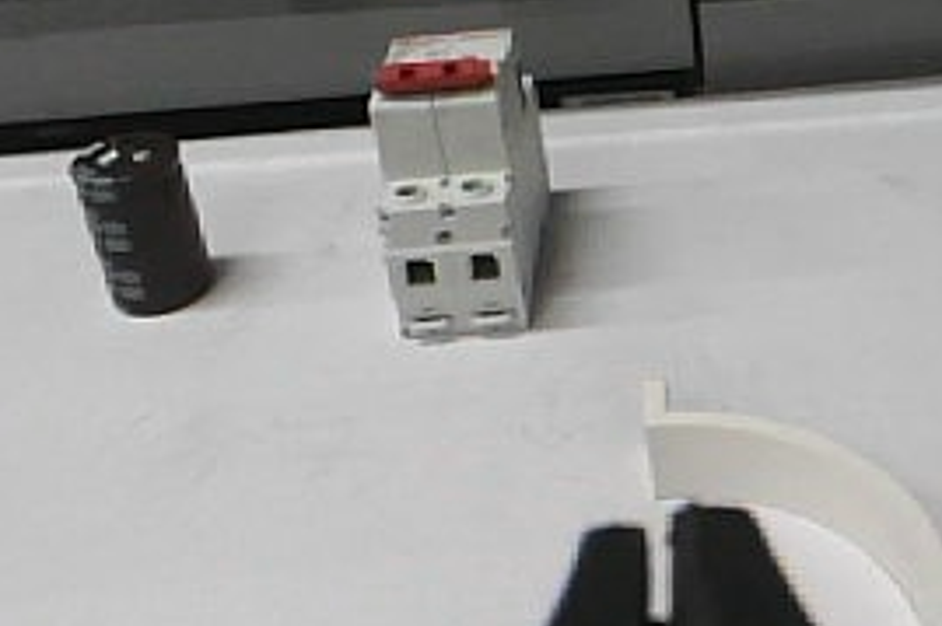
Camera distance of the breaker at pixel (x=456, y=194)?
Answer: 18.0 inches
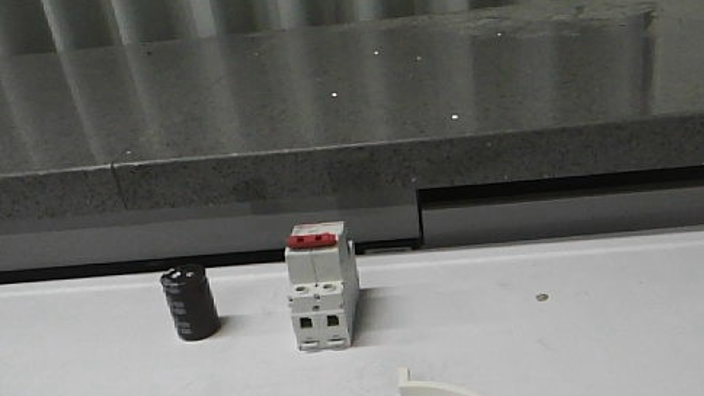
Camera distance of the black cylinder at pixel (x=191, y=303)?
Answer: 19.2 inches
